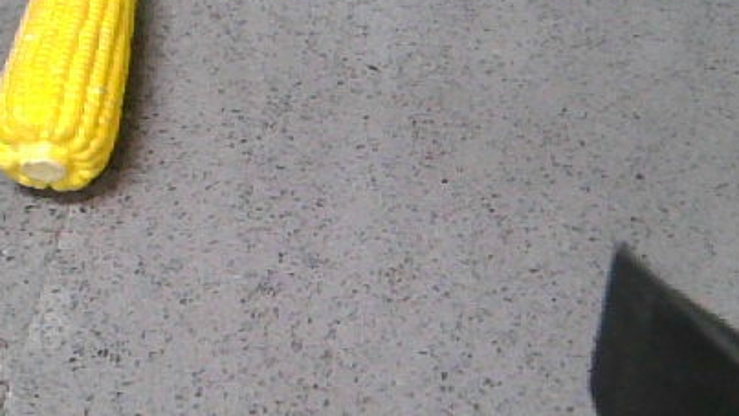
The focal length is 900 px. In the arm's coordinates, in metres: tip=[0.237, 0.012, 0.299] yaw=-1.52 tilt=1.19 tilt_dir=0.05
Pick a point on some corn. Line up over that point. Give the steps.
Corn: at (61, 87)
Going straight down, the gripper lands: below the image
Error right in the image ≈ -0.090 m
Error up in the image ≈ 0.203 m
Image right, in the arm's axes = (cos(yaw), sin(yaw)) = (cos(-1.52), sin(-1.52)) = (0.051, -0.999)
Image up, in the arm's axes = (-sin(yaw), cos(yaw)) = (0.999, 0.051)
Move = error right × image right + error up × image up = -0.090 × (0.051, -0.999) + 0.203 × (0.999, 0.051) = (0.198, 0.100) m
Target = tip + move = (0.237, 0.012) + (0.198, 0.100) = (0.435, 0.112) m
Distance to move = √(0.198² + 0.100²) = 0.222 m
Lined up before the move (within 0.02 m)? 0.222 ≥ 0.02, so no
